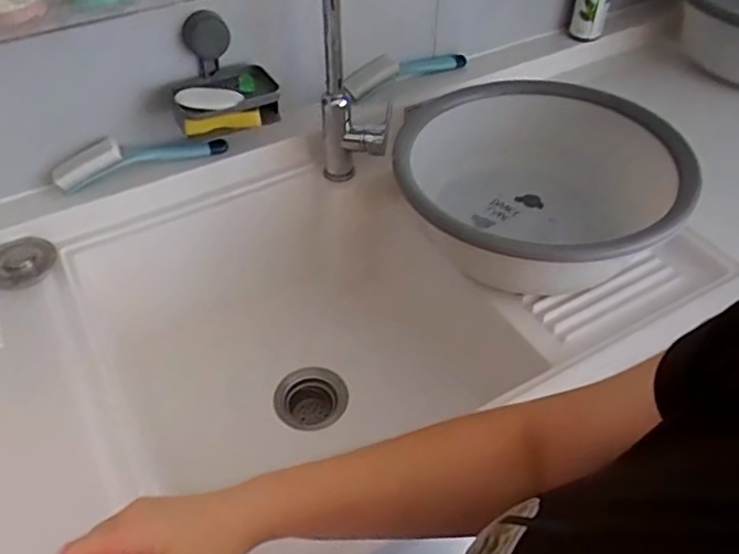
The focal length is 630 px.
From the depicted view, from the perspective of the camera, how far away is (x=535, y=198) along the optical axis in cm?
90.2

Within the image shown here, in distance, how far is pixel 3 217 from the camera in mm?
808

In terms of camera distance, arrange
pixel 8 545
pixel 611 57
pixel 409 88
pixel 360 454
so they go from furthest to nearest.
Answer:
pixel 611 57
pixel 409 88
pixel 8 545
pixel 360 454

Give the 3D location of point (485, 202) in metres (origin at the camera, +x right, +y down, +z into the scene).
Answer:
(0.165, -0.106, 0.889)

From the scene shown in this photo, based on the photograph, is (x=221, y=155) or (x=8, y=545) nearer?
(x=8, y=545)

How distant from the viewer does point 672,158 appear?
83.8 centimetres

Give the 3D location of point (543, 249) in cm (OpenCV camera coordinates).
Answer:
(18.6, -2.9, 67.1)

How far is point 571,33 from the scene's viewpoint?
1023 mm

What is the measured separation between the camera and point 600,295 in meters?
0.793

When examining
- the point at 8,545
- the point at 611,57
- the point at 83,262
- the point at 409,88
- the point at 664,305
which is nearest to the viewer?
the point at 8,545

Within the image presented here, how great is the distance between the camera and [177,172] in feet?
2.885

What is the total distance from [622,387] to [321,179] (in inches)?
25.00

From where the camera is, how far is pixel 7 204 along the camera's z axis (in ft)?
2.656

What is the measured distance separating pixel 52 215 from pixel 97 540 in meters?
0.541

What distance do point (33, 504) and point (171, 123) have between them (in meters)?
0.513

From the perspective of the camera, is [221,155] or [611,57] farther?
[611,57]

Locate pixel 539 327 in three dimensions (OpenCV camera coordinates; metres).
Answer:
(0.208, 0.061, 0.766)

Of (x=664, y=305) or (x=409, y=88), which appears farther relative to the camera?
(x=409, y=88)

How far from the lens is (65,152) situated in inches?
33.84

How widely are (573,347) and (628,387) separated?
1.182 feet

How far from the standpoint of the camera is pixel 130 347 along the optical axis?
2.904 ft

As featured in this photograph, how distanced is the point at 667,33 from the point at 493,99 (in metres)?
0.447

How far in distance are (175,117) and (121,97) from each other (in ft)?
0.236
